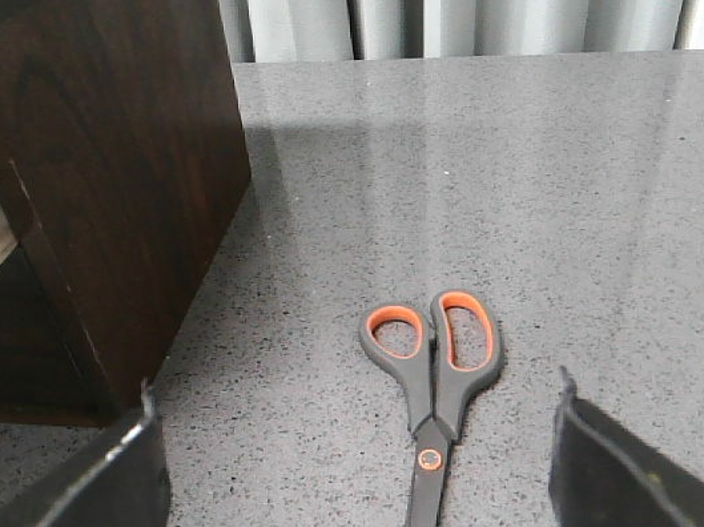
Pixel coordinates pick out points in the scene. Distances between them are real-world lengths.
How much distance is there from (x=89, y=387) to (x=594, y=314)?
0.888 ft

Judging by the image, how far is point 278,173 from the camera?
527 mm

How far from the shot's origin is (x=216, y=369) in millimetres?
359

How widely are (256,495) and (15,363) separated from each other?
12.8 centimetres

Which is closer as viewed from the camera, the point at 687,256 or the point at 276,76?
the point at 687,256

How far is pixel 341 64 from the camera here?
2.290 ft

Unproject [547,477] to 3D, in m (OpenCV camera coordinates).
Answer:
(0.088, 0.096, 0.291)

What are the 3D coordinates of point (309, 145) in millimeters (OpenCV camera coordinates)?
(-37, -101, 561)

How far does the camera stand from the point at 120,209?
0.311m

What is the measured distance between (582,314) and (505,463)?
0.375ft

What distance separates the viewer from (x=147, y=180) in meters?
0.336

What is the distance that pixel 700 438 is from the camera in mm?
301

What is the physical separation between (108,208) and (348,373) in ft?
0.481

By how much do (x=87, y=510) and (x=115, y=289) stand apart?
23.8 cm

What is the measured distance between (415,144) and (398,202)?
0.297 ft

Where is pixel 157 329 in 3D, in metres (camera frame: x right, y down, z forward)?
(-0.106, 0.036, 0.356)

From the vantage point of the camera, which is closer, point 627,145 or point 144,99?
point 144,99

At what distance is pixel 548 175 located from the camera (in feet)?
1.618

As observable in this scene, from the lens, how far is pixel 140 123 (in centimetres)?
32.7

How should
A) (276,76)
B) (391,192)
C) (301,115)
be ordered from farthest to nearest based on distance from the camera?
(276,76)
(301,115)
(391,192)

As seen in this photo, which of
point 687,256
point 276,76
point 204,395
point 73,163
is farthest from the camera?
point 276,76

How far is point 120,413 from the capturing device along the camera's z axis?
323 mm
